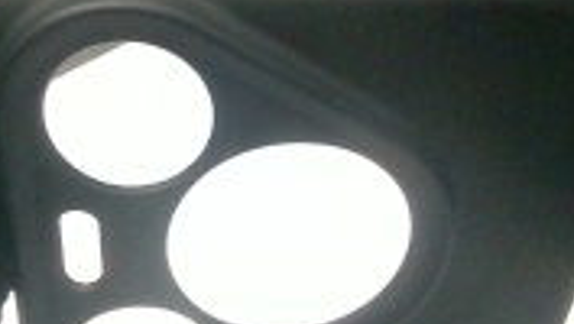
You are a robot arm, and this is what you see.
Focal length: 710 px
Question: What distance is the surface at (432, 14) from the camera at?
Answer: 7.2 centimetres

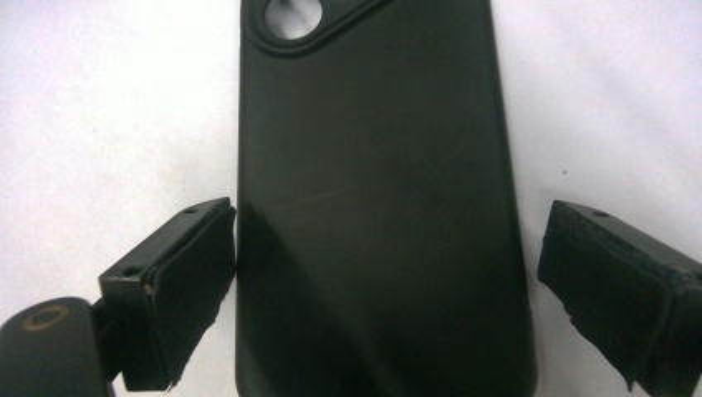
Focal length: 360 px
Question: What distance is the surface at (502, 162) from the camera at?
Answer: 9.5 centimetres

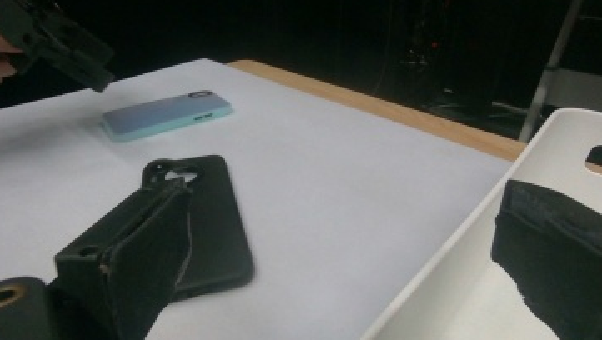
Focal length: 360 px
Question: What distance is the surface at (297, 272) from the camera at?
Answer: 24.9 centimetres

